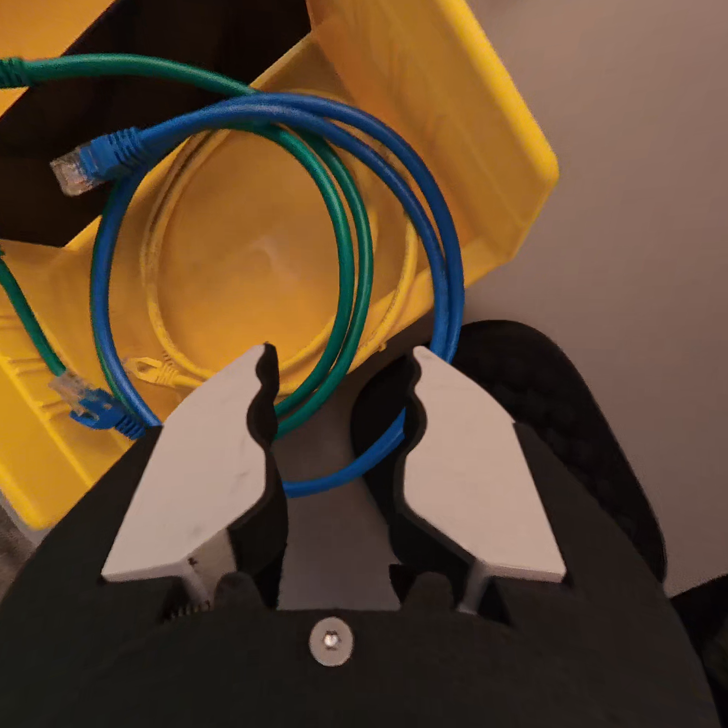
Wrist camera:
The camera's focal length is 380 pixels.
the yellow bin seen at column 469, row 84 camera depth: 11.3 cm
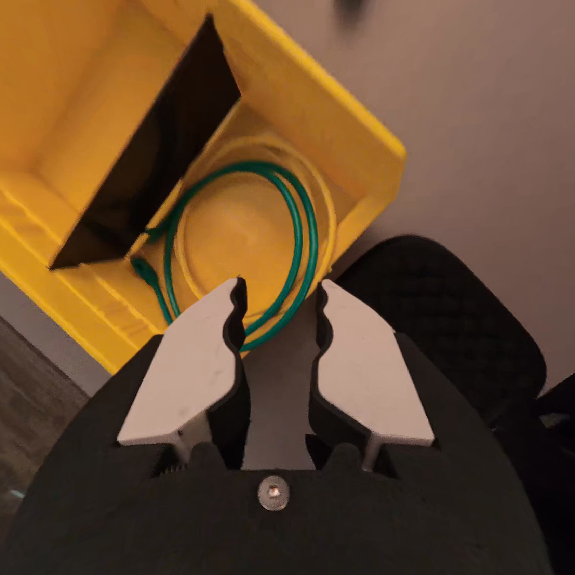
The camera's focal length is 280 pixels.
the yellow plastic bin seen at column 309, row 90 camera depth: 15.1 cm
